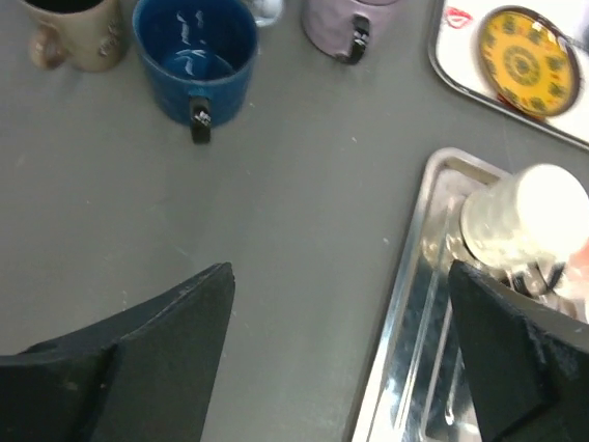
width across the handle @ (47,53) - 2 centimetres
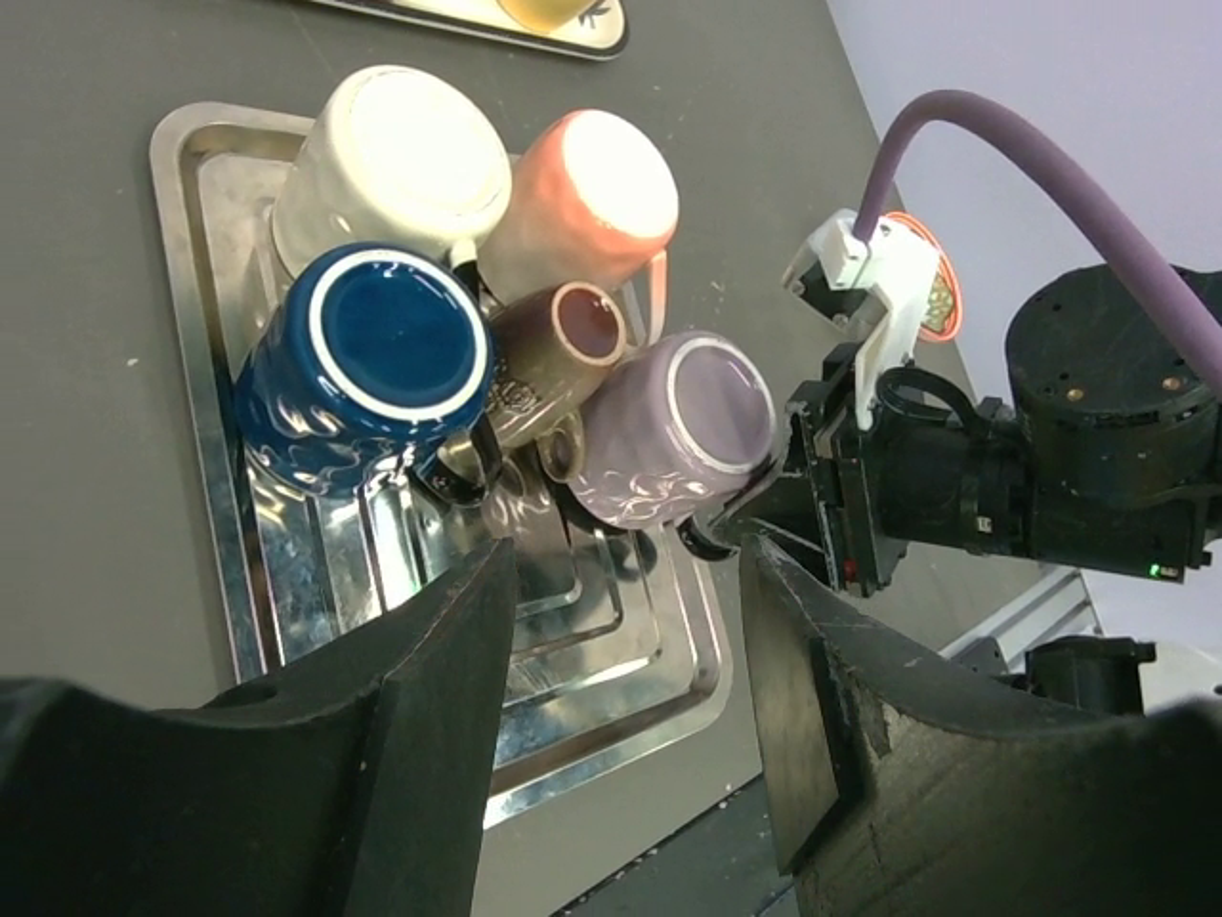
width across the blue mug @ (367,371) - 10 centimetres
